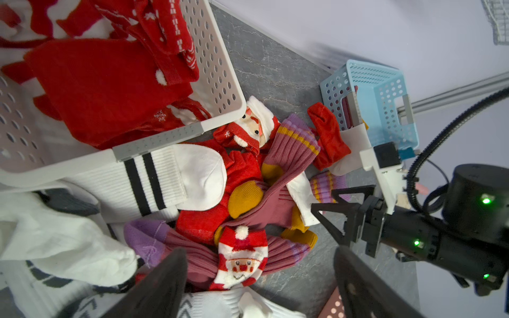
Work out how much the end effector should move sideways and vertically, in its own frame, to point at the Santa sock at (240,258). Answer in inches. 0.9 in left, 5.3 in down
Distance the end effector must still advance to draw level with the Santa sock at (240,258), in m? around 0.095 m
